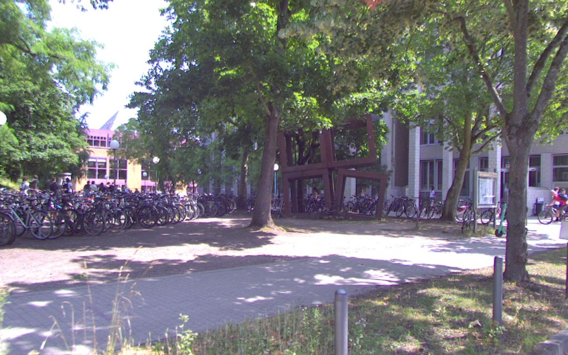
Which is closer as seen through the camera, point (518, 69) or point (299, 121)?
point (518, 69)

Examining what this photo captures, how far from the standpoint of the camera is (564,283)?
25.4 ft

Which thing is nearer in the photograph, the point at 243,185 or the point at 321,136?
the point at 321,136

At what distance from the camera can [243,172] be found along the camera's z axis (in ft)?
102

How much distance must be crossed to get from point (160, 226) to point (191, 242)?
182 inches

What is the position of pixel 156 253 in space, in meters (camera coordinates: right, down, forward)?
(-2.55, 1.46, 8.95)

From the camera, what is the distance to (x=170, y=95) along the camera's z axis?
1269 cm

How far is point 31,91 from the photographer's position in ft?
105

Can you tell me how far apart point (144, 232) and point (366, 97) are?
7.95 m

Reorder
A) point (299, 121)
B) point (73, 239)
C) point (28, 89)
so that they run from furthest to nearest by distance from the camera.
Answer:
point (28, 89), point (299, 121), point (73, 239)

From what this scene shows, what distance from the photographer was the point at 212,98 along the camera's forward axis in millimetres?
13601

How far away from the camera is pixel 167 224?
53.0 ft

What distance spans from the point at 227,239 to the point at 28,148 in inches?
999

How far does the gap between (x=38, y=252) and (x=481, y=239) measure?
12127mm

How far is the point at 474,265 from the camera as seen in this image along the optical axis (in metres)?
9.41

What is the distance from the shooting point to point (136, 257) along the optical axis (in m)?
8.38

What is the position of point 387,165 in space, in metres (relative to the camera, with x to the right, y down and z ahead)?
(8.84, -0.98, 41.22)

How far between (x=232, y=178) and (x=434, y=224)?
36.9 meters

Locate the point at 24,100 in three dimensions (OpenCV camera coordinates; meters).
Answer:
(-18.03, -5.18, 30.54)

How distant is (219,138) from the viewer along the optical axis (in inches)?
952

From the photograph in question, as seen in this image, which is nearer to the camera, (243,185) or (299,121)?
(299,121)

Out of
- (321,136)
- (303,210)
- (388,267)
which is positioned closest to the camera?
(388,267)

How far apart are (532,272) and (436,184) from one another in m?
37.1
